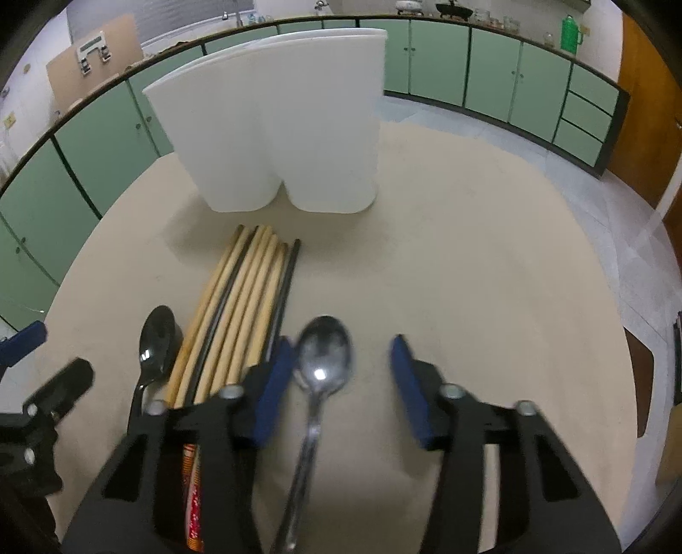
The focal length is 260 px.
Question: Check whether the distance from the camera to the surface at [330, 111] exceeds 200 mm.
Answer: no

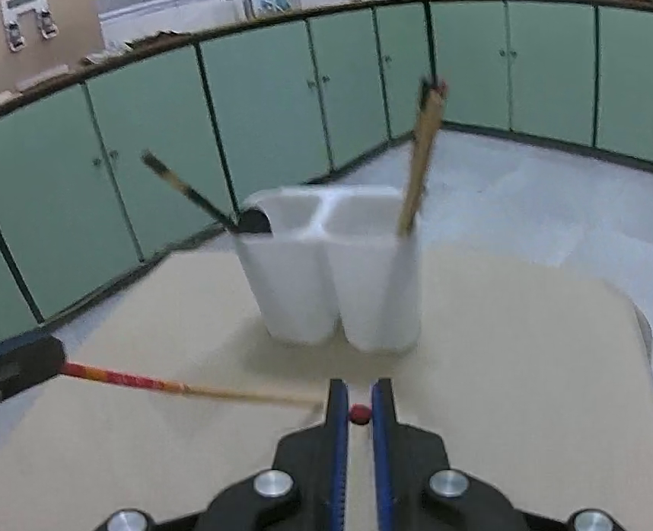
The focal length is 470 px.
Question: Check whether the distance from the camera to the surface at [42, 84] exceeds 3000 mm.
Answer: no

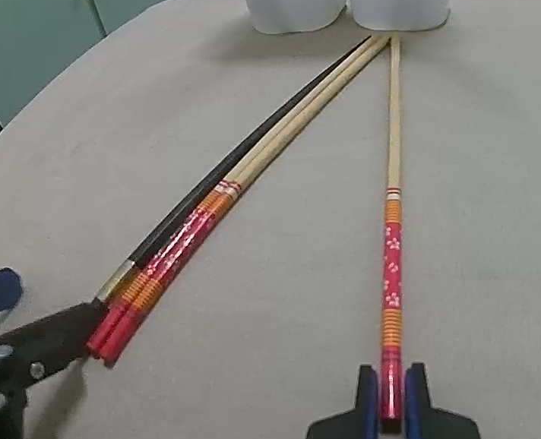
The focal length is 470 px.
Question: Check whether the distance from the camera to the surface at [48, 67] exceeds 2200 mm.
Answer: no

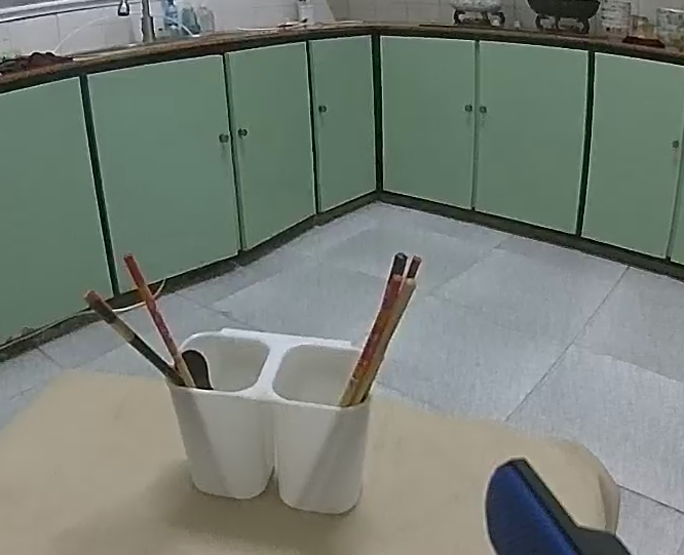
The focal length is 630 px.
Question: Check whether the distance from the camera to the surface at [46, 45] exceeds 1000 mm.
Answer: yes

